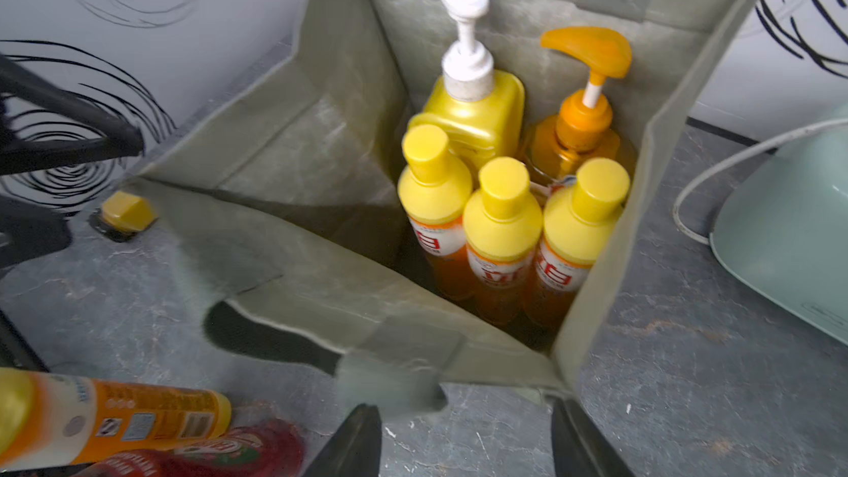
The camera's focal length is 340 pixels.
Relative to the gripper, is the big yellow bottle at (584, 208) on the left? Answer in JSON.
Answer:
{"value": false}
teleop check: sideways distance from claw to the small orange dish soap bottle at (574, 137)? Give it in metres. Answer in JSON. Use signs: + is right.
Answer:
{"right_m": 0.074}
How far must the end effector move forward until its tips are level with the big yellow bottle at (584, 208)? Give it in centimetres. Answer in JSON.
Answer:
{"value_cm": 11.7}
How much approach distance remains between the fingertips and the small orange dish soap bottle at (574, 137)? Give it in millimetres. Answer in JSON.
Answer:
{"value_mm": 174}
